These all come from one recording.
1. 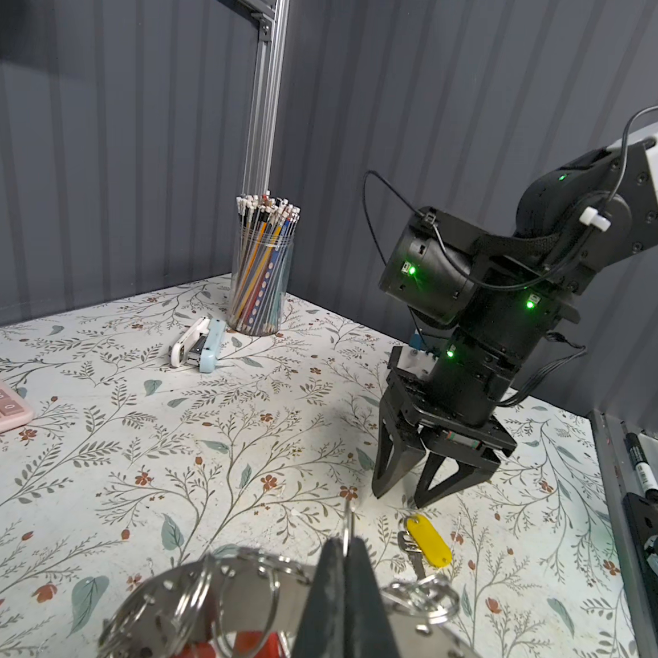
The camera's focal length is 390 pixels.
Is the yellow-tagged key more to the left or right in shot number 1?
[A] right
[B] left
A
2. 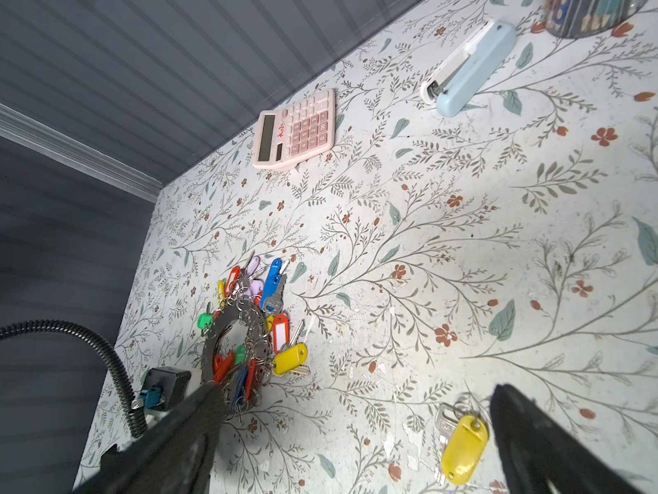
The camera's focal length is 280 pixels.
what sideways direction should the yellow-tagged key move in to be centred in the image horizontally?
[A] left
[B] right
A
